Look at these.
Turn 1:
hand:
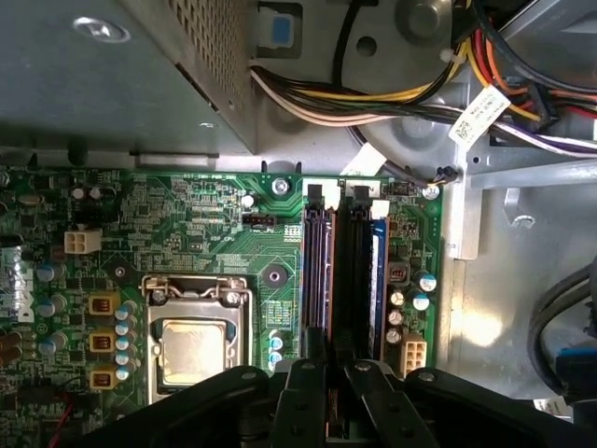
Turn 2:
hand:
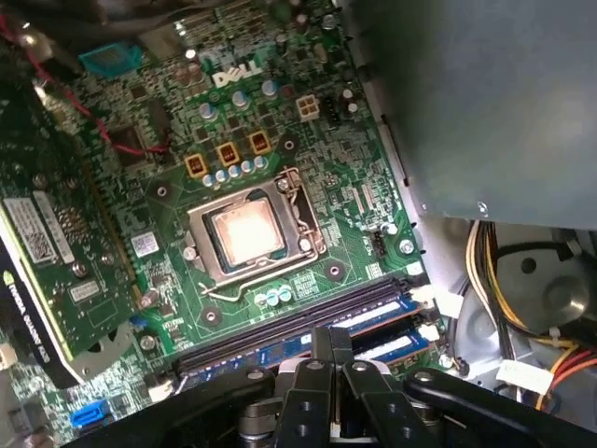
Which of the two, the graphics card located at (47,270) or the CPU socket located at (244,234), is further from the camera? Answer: CPU socket
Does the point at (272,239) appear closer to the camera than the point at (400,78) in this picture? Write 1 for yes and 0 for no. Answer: 0
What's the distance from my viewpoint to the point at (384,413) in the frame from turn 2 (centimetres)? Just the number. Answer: 8.5
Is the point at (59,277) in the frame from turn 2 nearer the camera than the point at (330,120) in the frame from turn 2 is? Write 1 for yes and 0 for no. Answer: 1
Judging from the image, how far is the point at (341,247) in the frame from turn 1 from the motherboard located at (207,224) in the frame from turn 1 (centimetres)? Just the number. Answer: 6.6
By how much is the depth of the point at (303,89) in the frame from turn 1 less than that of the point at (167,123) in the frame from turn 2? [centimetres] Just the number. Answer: 3.3
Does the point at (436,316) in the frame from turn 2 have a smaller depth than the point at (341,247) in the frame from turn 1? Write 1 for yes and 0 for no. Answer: 0
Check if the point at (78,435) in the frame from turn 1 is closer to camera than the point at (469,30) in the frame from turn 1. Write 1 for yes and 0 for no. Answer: 0
